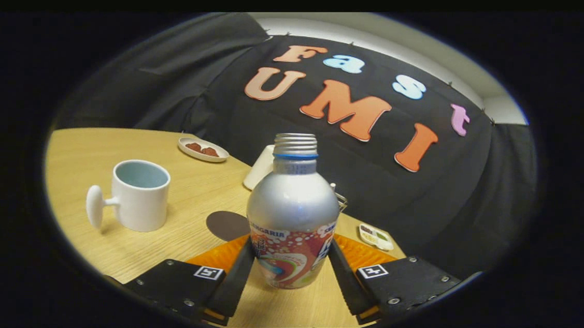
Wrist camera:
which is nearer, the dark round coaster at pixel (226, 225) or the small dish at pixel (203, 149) the dark round coaster
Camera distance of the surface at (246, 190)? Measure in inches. approximately 16.9 inches
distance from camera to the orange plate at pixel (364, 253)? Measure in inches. approximately 3.8 inches
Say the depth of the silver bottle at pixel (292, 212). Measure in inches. approximately 3.7 inches
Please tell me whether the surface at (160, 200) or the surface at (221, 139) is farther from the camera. the surface at (221, 139)
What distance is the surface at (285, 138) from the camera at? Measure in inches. approximately 4.1 inches
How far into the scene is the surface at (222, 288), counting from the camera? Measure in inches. approximately 2.2 inches
